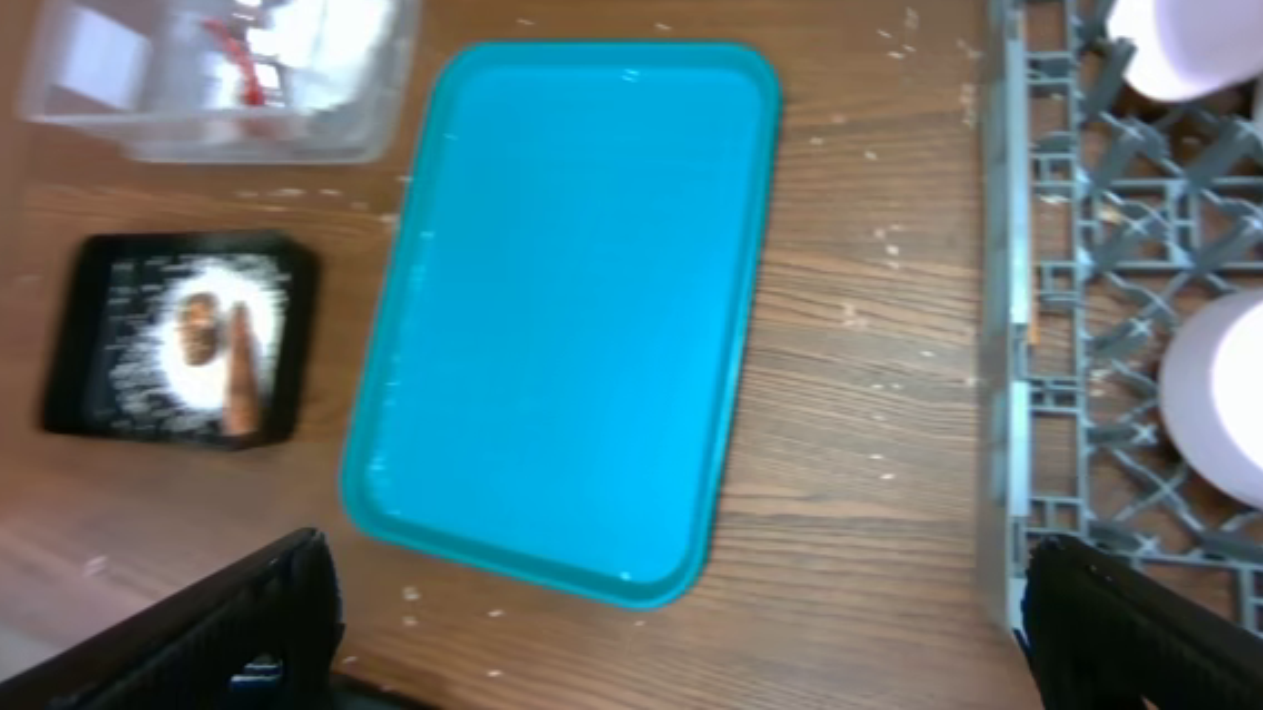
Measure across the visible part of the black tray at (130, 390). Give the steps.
Physical span: about 19.5 cm
Edge pixels: (172, 442), (188, 234)
Apparent span = sqrt((188 - 172)^2 + (442 - 234)^2) = 209 px
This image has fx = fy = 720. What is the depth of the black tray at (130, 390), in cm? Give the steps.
Depth = focal length * physical span / apparent span = 720 * 19.5 / 209 = 67.2 cm
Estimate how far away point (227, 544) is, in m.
0.610
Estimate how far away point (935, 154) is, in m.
0.497
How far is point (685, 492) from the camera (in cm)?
50.1
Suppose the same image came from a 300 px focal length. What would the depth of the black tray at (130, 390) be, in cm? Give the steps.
Depth = focal length * physical span / apparent span = 300 * 19.5 / 209 = 28.0 cm
